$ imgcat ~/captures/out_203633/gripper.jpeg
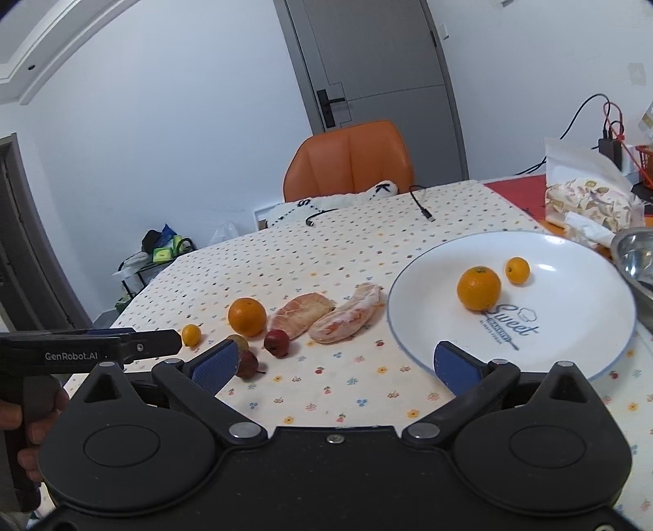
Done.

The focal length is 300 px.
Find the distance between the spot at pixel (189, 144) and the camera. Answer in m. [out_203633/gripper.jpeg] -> 1.657
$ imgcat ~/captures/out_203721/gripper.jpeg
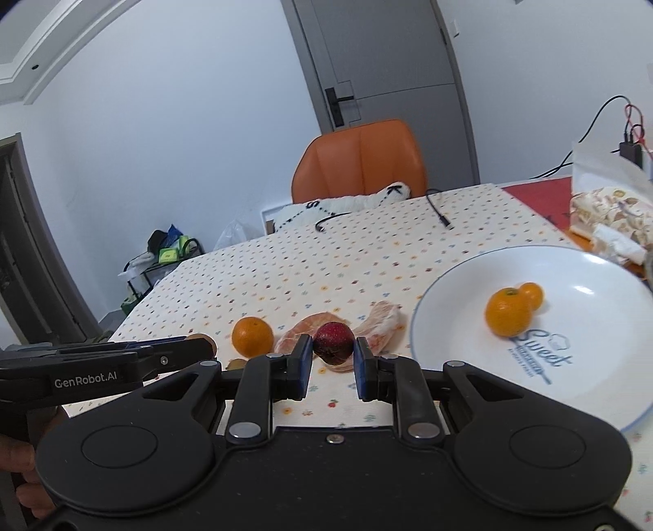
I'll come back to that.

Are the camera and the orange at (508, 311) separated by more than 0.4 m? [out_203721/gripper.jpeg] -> Nope
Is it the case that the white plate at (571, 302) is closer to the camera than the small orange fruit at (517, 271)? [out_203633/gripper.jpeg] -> Yep
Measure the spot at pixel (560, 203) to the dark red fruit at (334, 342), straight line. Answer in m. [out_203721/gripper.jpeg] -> 0.488
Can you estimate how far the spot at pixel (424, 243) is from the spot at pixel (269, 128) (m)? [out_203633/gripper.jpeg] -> 1.568
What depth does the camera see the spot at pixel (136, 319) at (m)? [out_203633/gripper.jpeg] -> 0.431
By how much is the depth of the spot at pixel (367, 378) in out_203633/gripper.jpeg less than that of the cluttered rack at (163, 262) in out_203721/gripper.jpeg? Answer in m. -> 1.520
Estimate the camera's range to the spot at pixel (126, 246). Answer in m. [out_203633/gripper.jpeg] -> 1.953
